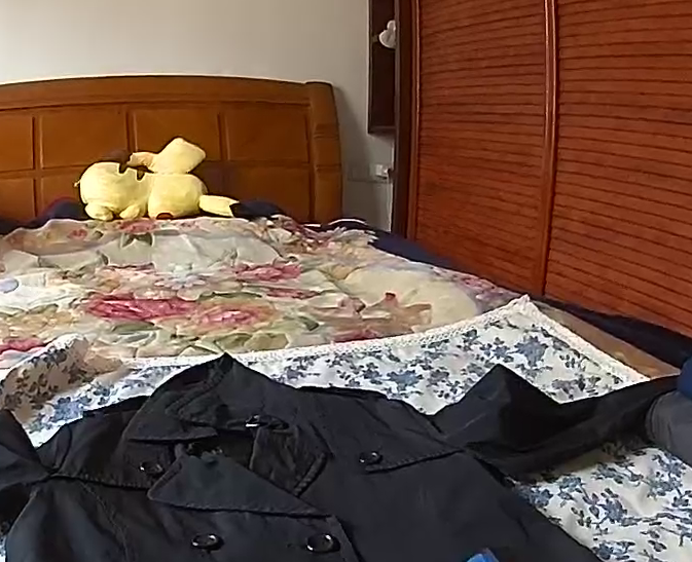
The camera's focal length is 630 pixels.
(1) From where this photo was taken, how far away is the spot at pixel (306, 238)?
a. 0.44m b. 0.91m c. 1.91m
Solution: c
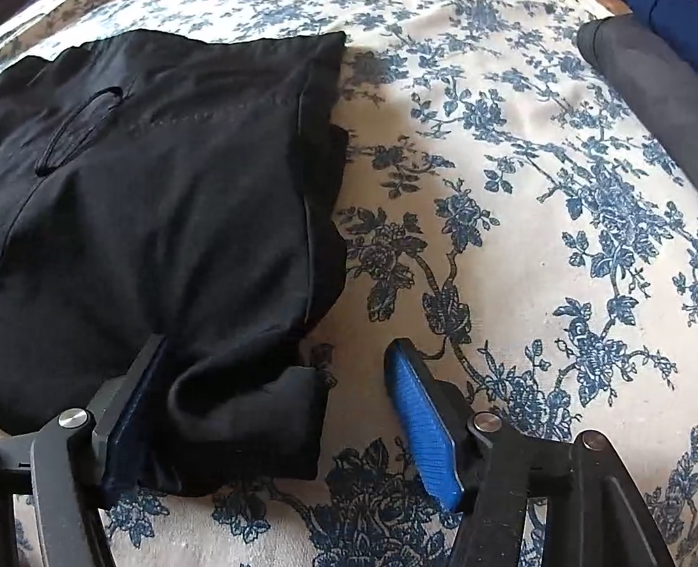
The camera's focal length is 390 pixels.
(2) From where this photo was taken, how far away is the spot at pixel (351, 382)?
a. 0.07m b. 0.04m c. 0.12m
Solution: c
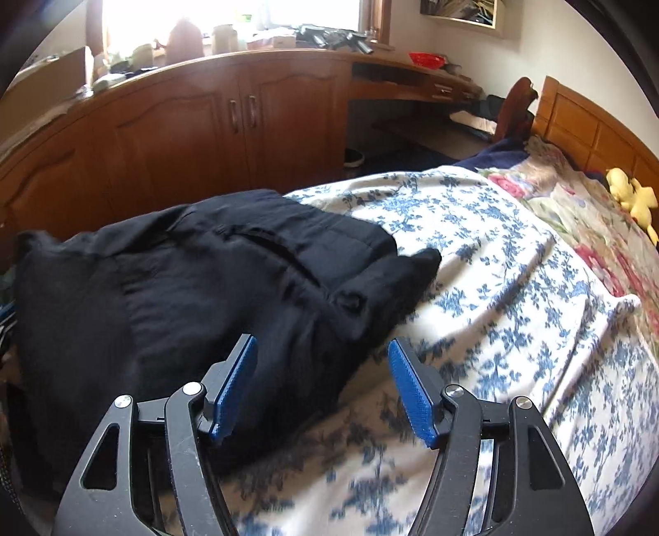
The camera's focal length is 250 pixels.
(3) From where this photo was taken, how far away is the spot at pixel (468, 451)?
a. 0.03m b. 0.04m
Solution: b
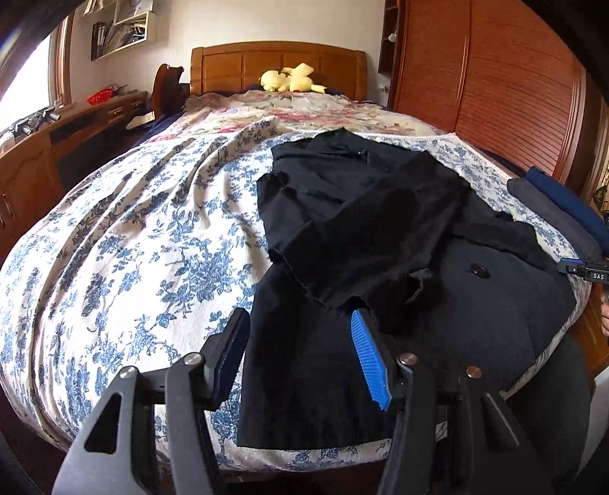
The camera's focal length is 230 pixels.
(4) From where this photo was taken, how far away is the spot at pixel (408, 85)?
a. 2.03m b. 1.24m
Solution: b
